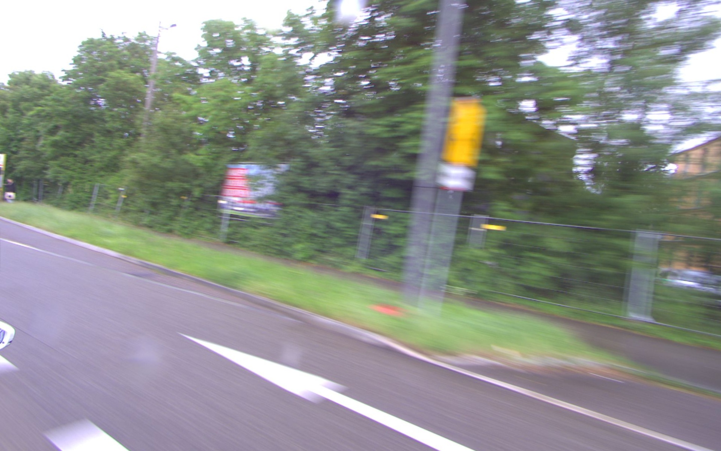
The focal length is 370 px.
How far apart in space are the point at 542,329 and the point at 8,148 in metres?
44.2

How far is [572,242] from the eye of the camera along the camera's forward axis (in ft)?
29.8

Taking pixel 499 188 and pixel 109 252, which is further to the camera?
pixel 499 188

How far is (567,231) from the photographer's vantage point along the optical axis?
8.87 metres

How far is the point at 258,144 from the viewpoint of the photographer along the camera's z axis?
638 inches

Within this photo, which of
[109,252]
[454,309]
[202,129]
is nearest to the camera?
[454,309]

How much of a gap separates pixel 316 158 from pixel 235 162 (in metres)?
6.47

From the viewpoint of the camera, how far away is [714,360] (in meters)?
6.04

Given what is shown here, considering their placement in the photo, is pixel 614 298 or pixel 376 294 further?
pixel 614 298

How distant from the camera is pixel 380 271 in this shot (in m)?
11.7

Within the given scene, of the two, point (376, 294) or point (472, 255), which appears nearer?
point (376, 294)

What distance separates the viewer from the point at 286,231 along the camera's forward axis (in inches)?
513

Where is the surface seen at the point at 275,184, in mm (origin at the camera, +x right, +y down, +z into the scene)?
(-3242, -1837, 13810)

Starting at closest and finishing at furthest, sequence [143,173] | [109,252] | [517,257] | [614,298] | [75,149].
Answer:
1. [614,298]
2. [109,252]
3. [517,257]
4. [143,173]
5. [75,149]

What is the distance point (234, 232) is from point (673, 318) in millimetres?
14277

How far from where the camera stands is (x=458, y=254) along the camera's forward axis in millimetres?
10516

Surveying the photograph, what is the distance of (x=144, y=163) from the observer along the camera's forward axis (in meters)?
16.7

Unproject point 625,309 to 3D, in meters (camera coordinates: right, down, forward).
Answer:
(5.60, 1.52, 7.87)

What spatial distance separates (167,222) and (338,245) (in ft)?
32.6

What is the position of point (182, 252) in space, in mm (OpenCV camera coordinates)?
(-4934, 440, 10194)

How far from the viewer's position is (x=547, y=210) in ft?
35.8

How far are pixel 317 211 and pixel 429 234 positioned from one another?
4462 mm

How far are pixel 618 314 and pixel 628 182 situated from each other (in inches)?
154
